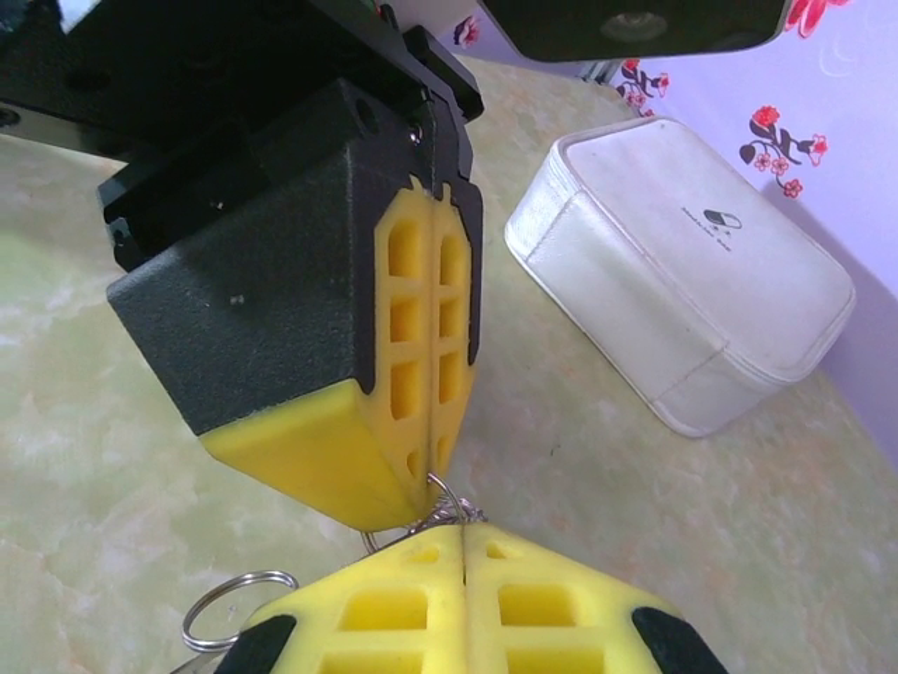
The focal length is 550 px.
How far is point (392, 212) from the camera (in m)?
0.089
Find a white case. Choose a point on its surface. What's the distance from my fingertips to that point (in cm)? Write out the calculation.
Where the fingertips would meet: pixel (463, 552), depth ~ 9.3 cm
White case: pixel (712, 302), depth ~ 38.9 cm
Ahead = object depth - fingertip depth = 38.9 - 9.3 = 29.6 cm
Right of the fingertips ~ 18.4 cm
Down from the fingertips ~ -6.2 cm
Distance = sqrt(ahead**2 + right**2 + down**2) = sqrt(29.6**2 + 18.4**2 + (-6.2)**2) = 35.4 cm
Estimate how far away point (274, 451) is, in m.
0.090
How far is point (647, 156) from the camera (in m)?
0.475
